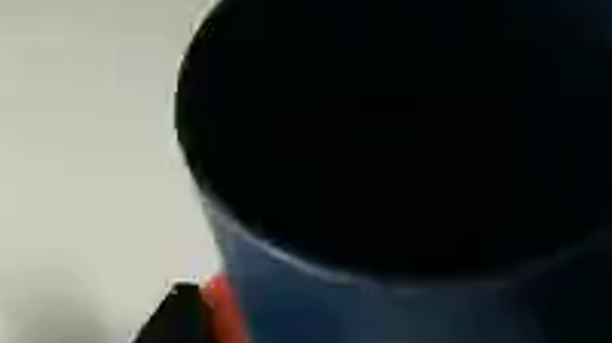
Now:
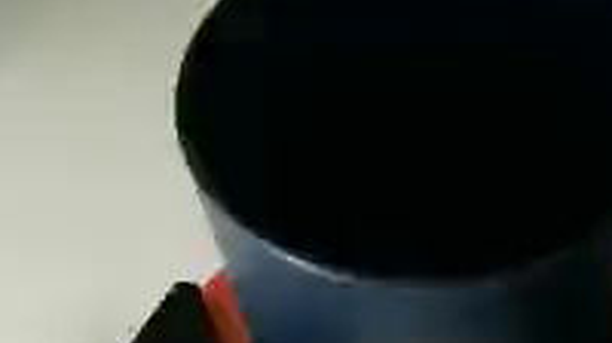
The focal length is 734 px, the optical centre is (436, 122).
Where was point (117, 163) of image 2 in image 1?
[81, 104]
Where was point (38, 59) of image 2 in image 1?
out of view
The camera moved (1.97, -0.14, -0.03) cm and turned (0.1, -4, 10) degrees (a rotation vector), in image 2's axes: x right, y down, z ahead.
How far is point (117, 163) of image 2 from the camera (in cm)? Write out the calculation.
Match in image 1: (81, 104)
Lens distortion: small
With the camera's turn undone = (81, 104) rotated by (-0.1, 4, -10) degrees = (144, 161)
Disparity in x = 144 - 117 = 27 px
Pixels from centre = 144 - 436 = -292 px
Depth = (focal length * move right - pixels from centre * move ahead) / disparity = (734 * 1.97 - (-292) * (-0.03)) / 27 = (1445.98 - 8.76) / 27 = 1437.22 / 27 = 53.2 cm
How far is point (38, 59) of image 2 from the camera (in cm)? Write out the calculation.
Match in image 1: out of view, so can't triangulate
Depth ≈ 47.0 cm
